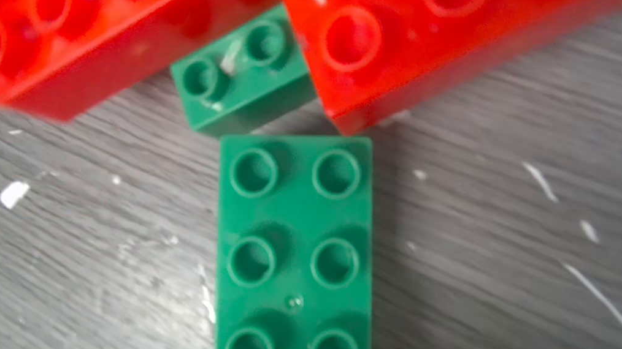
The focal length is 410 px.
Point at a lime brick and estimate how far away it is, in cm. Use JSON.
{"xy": [294, 268], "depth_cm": 7.9}
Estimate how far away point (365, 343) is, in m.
0.077
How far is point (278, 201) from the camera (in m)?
0.080
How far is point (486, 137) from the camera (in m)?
0.094
